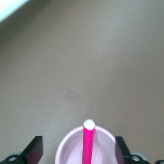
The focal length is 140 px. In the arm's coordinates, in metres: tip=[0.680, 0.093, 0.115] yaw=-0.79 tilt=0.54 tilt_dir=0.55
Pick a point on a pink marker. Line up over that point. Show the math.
Pink marker: at (88, 145)
Where the gripper would land: (76, 144)
Offset right in the picture ≈ 0.012 m
Offset up in the picture ≈ -0.005 m
Picture right, in the arm's axes = (cos(yaw), sin(yaw)) = (cos(-0.79), sin(-0.79)) = (0.704, -0.710)
Picture up, in the arm's axes = (-sin(yaw), cos(yaw)) = (0.710, 0.704)
Move = offset right × picture right + offset up × picture up = 0.012 × (0.704, -0.710) + (-0.005) × (0.710, 0.704) = (0.005, -0.012) m
New position = tip + move = (0.680, 0.093) + (0.005, -0.012) = (0.685, 0.081) m
Length of the move = √(0.005² + (-0.012)²) = 0.013 m
Lined up to begin with (within 0.02 m)? 0.013 < 0.02, so yes
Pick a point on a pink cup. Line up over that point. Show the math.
Pink cup: at (60, 155)
Where the gripper would land: (76, 144)
Offset right in the picture ≈ -0.024 m
Offset up in the picture ≈ -0.016 m
Picture right, in the arm's axes = (cos(yaw), sin(yaw)) = (cos(-0.79), sin(-0.79)) = (0.704, -0.710)
Picture up, in the arm's axes = (-sin(yaw), cos(yaw)) = (0.710, 0.704)
Move = offset right × picture right + offset up × picture up = -0.024 × (0.704, -0.710) + (-0.016) × (0.710, 0.704) = (-0.028, 0.006) m
New position = tip + move = (0.680, 0.093) + (-0.028, 0.006) = (0.652, 0.099) m
Length of the move = √((-0.028)² + 0.006²) = 0.029 m
Lined up to begin with (within 0.02 m)? 0.029 ≥ 0.02, so no
